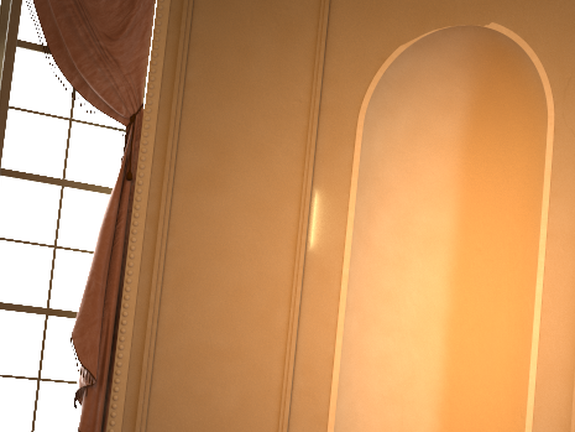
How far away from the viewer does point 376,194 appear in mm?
5322

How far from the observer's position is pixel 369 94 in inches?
207

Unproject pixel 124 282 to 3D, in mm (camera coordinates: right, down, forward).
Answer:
(-748, 316, 5282)

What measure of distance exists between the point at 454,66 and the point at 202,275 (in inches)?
62.1

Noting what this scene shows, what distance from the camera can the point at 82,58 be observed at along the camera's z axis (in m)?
5.45

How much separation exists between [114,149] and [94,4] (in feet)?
2.23

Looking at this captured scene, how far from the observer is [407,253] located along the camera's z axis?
17.6 ft

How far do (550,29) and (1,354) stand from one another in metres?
2.92

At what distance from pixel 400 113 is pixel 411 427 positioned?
1.54 meters

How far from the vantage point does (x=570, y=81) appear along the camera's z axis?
480 cm

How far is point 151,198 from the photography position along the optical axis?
5361 millimetres

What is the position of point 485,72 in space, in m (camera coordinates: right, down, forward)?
(0.96, -0.70, 5.36)

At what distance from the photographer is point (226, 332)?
5.19 metres

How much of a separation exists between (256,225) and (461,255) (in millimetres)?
1008

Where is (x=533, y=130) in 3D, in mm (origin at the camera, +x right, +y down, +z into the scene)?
(1175, -418, 5232)

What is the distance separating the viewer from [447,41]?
528 cm

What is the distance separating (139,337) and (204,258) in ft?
1.55

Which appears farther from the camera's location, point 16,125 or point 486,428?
point 16,125

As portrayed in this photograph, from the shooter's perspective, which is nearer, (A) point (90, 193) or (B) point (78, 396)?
(B) point (78, 396)

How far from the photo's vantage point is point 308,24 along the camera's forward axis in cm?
543
